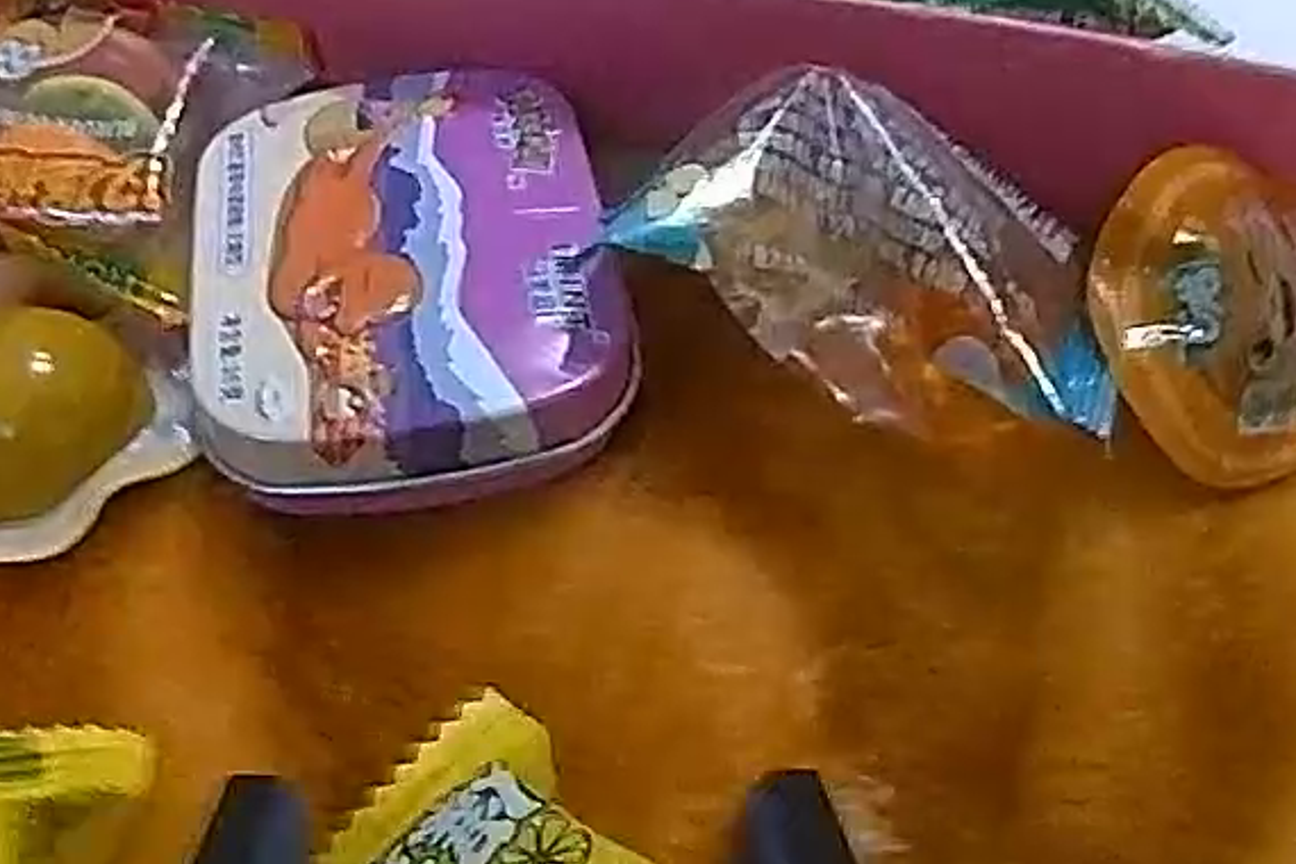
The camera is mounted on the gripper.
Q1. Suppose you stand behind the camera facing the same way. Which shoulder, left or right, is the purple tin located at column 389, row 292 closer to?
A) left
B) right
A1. A

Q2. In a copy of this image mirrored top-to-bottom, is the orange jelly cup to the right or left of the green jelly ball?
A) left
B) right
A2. B

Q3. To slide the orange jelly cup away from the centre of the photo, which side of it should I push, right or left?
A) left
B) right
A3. A

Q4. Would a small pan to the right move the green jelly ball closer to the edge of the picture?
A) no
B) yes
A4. B

